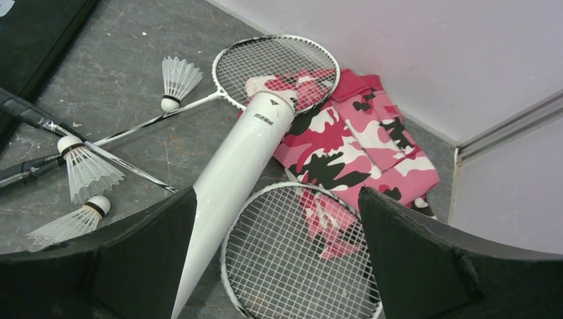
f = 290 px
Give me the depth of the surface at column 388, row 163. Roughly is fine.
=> 49cm
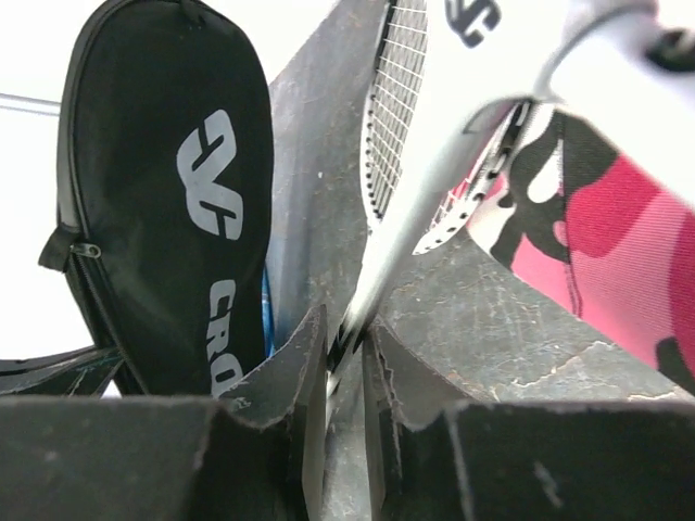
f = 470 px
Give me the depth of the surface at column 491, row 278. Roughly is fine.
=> 23cm
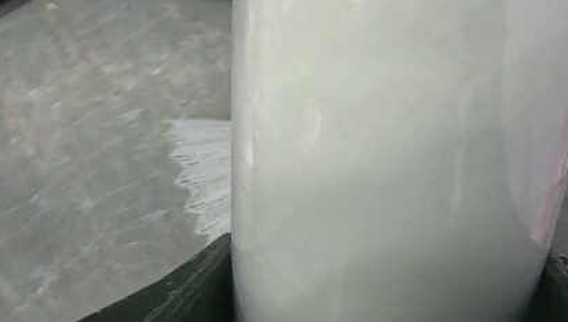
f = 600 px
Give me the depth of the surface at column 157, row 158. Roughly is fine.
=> 29cm
